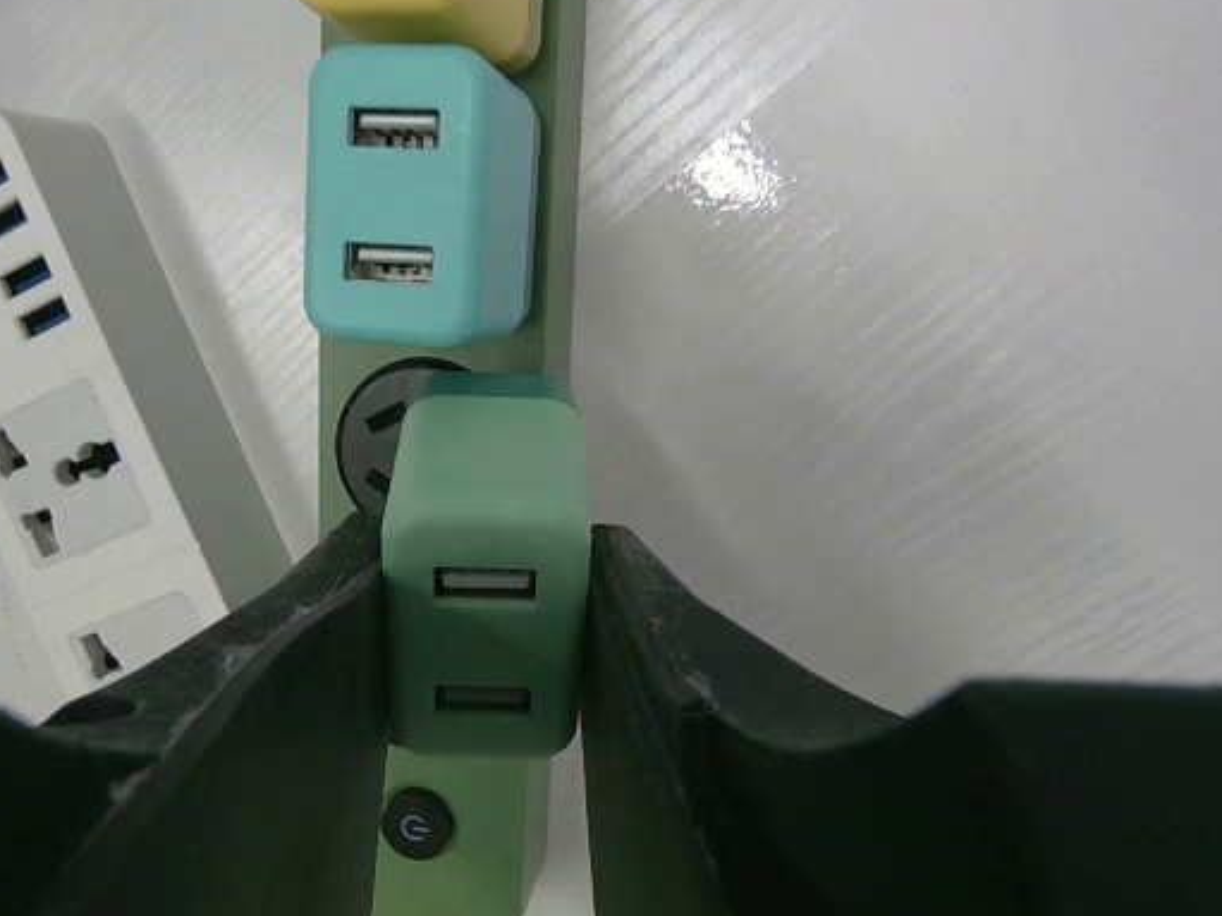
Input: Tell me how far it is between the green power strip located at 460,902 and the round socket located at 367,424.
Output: It's about 10.4 cm.
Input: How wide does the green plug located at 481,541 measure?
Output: Best guess: 2.5 cm.
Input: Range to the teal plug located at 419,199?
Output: It's about 12.3 cm away.
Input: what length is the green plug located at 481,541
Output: It measures roughly 5.1 cm.
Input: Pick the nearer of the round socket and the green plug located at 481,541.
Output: The green plug is closer to the camera.
